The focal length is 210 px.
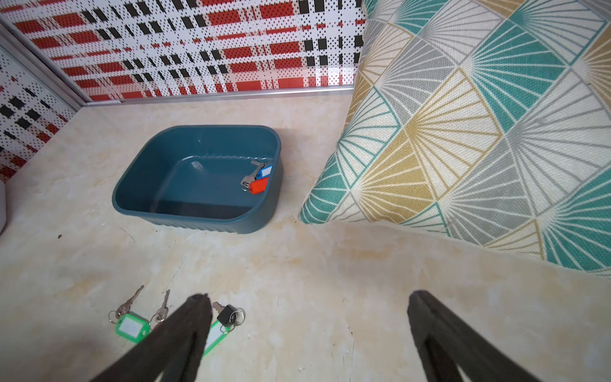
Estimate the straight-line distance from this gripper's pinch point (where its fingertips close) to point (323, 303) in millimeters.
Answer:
187

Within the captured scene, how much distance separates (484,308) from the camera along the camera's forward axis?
0.238 m

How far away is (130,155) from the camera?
0.466 meters

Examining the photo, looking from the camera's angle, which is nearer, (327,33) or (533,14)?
(533,14)

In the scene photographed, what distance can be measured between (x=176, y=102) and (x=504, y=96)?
64.0cm

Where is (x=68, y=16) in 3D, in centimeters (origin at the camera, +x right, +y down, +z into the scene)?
(-53.4, -35.6, 47.5)

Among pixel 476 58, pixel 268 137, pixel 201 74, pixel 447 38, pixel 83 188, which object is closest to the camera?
pixel 476 58

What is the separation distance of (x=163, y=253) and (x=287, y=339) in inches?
8.87

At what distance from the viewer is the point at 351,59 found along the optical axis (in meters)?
0.487

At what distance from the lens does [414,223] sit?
0.225m

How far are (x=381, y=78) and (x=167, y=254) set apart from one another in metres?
0.376

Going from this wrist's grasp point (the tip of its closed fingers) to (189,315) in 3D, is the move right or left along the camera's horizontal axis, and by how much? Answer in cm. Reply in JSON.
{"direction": "left", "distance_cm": 4.7}

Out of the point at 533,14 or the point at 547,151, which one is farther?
the point at 533,14

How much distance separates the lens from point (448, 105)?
0.647 ft

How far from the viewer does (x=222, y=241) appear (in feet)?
1.071

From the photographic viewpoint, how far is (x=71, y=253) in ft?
1.152

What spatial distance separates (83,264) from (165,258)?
13.9cm

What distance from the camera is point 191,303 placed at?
8.7 cm

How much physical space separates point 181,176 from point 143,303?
203 millimetres

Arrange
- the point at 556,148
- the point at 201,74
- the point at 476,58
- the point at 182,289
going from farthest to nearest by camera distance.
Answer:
the point at 201,74
the point at 182,289
the point at 476,58
the point at 556,148

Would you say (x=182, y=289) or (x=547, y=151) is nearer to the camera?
(x=547, y=151)

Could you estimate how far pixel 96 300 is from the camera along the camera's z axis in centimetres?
30.2

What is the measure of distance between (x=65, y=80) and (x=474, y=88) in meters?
0.958

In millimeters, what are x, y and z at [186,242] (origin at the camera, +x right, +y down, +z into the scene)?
(-190, 80, 334)

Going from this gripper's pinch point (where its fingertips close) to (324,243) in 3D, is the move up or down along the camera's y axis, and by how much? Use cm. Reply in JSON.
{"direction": "down", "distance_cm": 2.2}

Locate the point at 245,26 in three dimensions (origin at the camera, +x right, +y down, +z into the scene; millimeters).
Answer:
(-134, -324, 459)

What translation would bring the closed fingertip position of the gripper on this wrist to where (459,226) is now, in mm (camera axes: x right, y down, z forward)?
(146, -16, 112)
